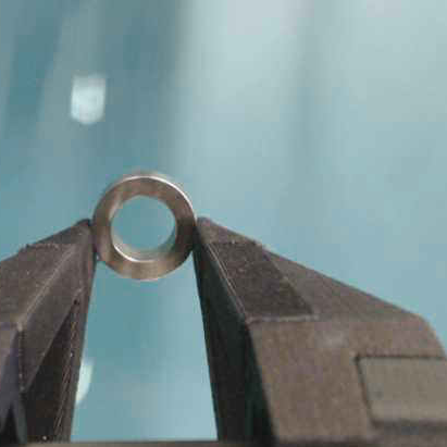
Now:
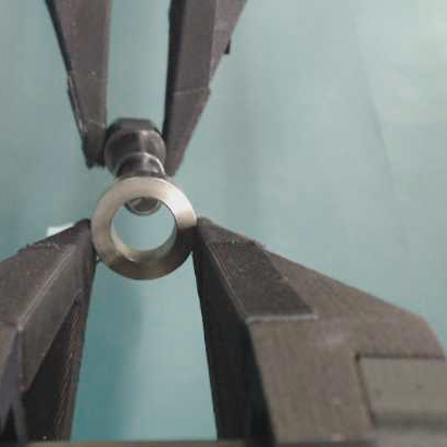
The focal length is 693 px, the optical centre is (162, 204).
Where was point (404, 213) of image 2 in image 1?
out of view
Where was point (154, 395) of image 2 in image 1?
[206, 136]
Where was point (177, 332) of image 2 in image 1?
[234, 69]
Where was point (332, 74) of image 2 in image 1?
out of view
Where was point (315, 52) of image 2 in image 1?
out of view
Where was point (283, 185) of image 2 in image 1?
out of view
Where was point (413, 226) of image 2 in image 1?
out of view
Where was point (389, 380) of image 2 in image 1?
on the gripper
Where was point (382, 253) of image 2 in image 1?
out of view
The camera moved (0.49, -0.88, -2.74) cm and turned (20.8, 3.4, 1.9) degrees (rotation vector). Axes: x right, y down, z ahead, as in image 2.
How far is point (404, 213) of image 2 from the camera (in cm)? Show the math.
Same point in image 1: out of view, so can't triangulate
Estimated depth ≈ 36.1 cm
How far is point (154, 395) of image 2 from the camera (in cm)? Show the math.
Same point in image 1: (206, 136)
Lens distortion: small
Corrected for the turn = (206, 136) rotated by (-20.8, -3.4, -1.9) degrees = (167, 391)
Shift in x = 167 - 154 = 13 px
Pixels from centre = 167 - 162 = 5 px
Depth = (focal length * move right - pixels from centre * move ahead) / shift = (693 * 0.49 - 5 * (-2.74)) / 13 = (339.57 - (-13.7)) / 13 = 353.27 / 13 = 27.2 cm
